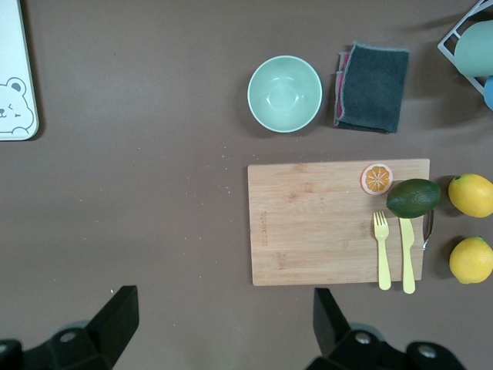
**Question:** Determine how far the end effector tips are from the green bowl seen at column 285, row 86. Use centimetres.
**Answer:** 42.5 cm

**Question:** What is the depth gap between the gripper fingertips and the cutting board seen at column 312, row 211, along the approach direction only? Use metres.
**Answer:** 0.389 m

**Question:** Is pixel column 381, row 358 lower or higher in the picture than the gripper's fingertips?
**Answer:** lower

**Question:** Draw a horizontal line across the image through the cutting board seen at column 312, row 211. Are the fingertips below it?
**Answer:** yes

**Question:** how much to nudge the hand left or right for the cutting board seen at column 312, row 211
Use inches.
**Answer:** right 5.3 in

